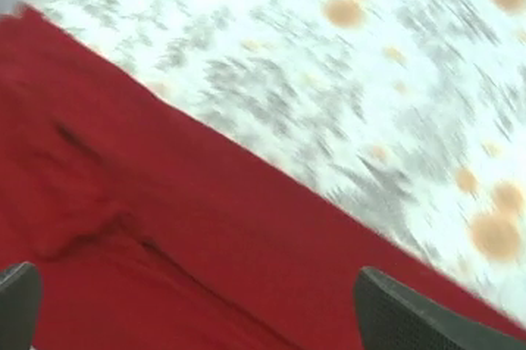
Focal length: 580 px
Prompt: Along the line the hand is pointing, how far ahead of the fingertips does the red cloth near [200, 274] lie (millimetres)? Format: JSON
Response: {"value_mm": 167}

